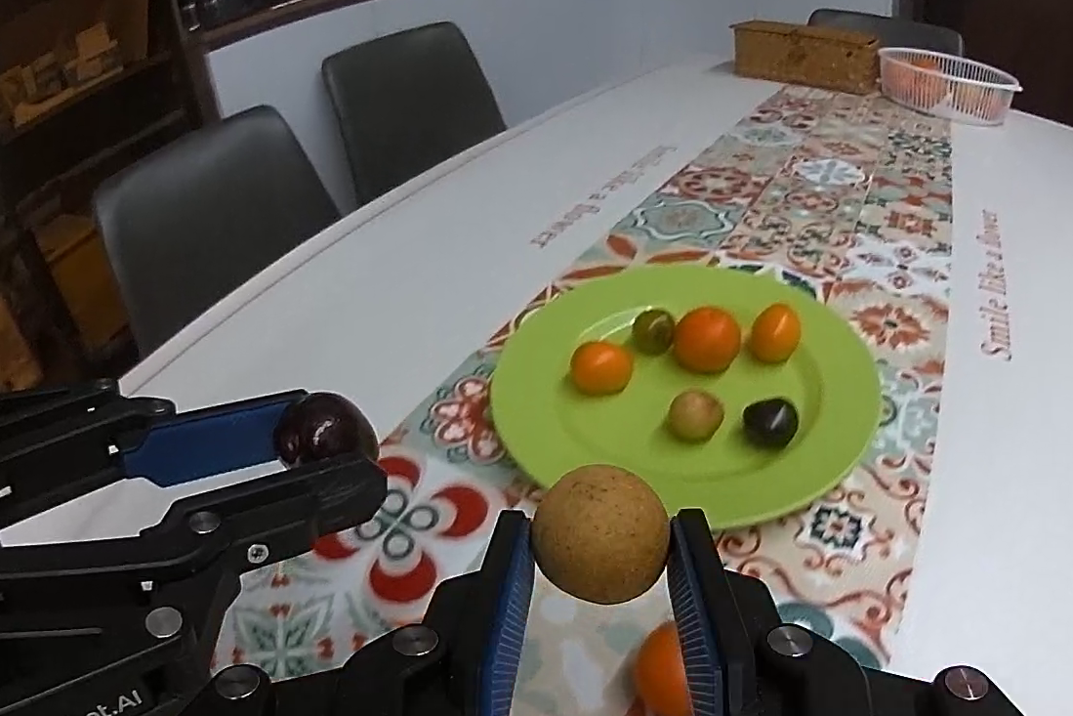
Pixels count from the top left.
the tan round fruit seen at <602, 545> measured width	0.026 m
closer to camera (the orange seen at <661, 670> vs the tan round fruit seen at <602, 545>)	the tan round fruit
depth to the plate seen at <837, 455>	0.276 m
